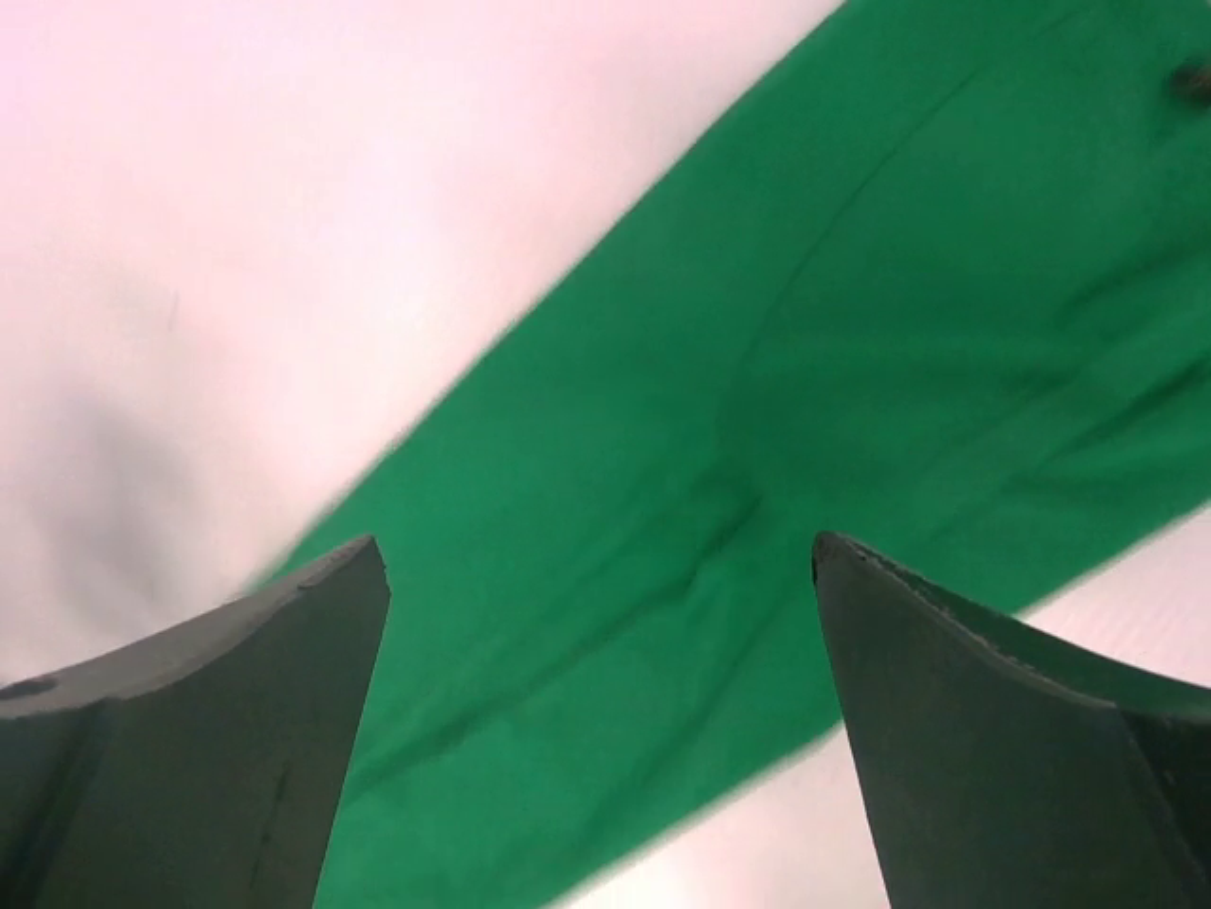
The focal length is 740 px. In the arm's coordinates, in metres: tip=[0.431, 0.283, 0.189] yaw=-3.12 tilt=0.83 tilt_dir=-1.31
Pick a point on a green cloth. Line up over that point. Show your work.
Green cloth: at (793, 474)
Spot straight below the gripper: (709, 471)
Gap right in the picture: about 0.035 m
Gap up in the picture: about -0.001 m
Picture right, in the arm's axes = (cos(yaw), sin(yaw)) = (cos(-3.12), sin(-3.12)) = (-1.000, -0.022)
Picture up, in the arm's axes = (-sin(yaw), cos(yaw)) = (0.022, -1.000)
Move = gap right * picture right + gap up * picture up = 0.035 * (-1.000, -0.022) + (-0.001) * (0.022, -1.000) = (-0.035, 0.000) m
Target = tip + move = (0.431, 0.283) + (-0.035, 0.000) = (0.396, 0.283) m
Length of the move = sqrt((-0.035)^2 + 0.000^2) = 0.035 m
Lined up before moving (within 0.02 m)? 0.035 >= 0.02, so no
